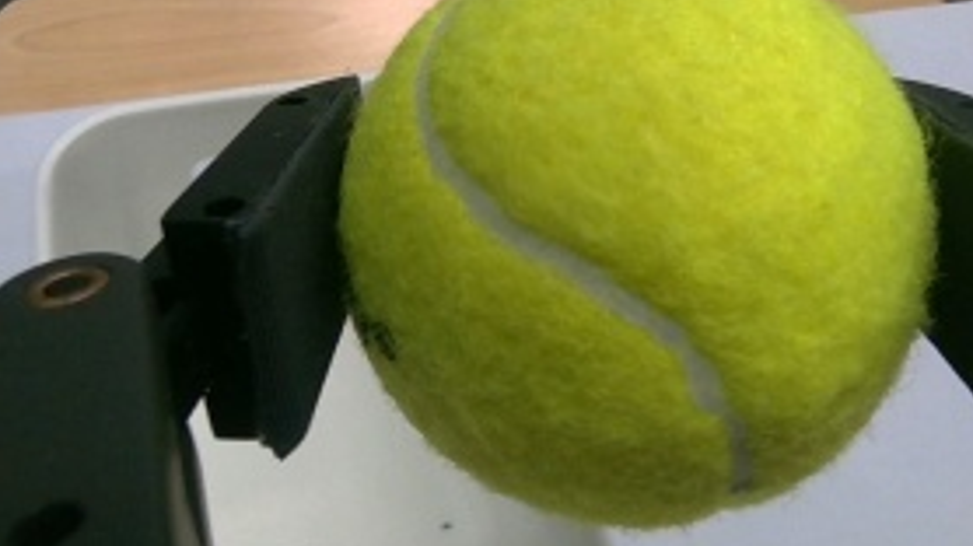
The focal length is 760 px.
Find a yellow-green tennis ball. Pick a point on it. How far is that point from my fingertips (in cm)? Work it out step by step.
Where the fingertips would meet: pixel (603, 163), depth ≈ 10.8 cm
Yellow-green tennis ball: pixel (638, 222), depth ≈ 5.5 cm
Ahead = object depth − fingertip depth = 5.5 − 10.8 = -5.3 cm
Right of the fingertips ≈ 0.0 cm
Down from the fingertips ≈ 0.7 cm
Straight-line distance = √(ahead² + right² + down²) = √((-5.3)² + 0.0² + 0.7²) = 5.3 cm
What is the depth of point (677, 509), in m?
0.065
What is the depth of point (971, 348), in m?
0.086
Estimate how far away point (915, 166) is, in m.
0.068
